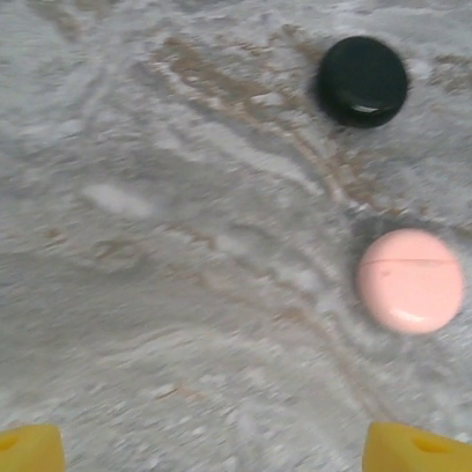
Q: Could you tell me the width of the black puck at (360, 87)? Give it in m. Number only.
A: 0.046
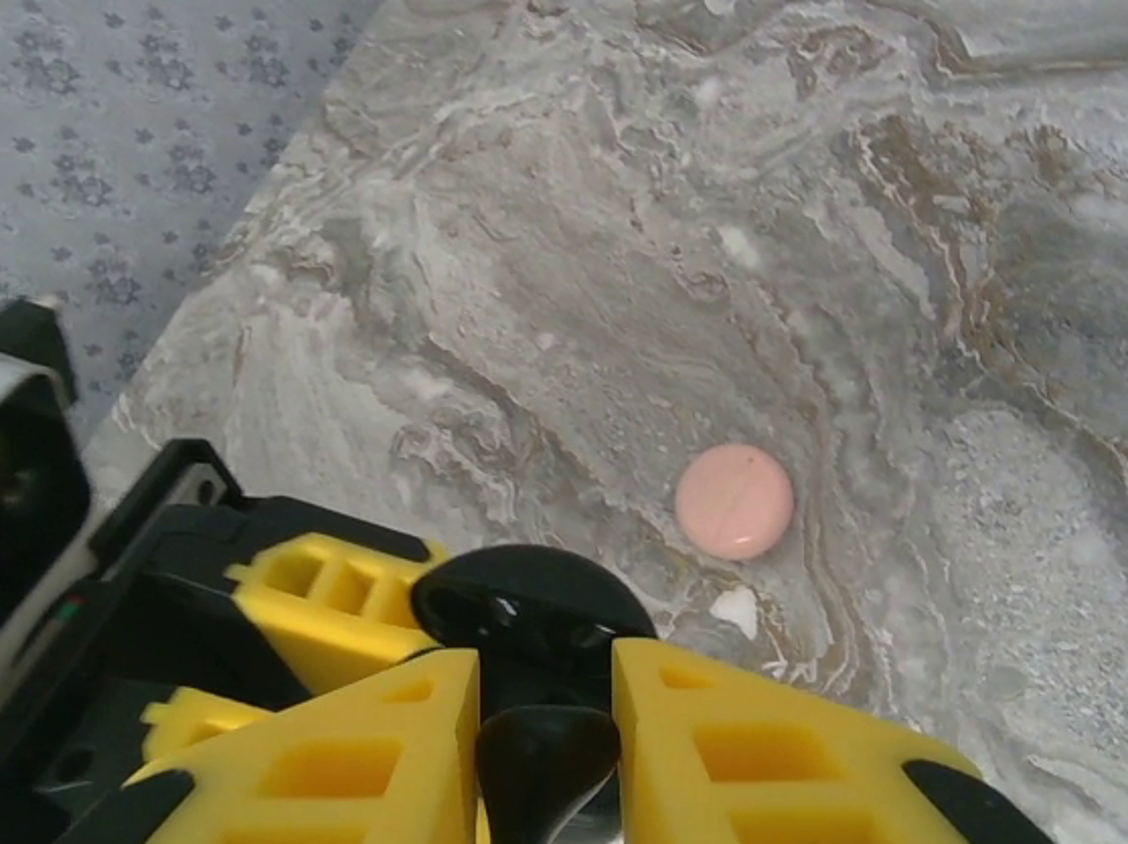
Q: Could you tell me the width of the salmon-pink disc? Give it in m. Number only.
A: 0.048
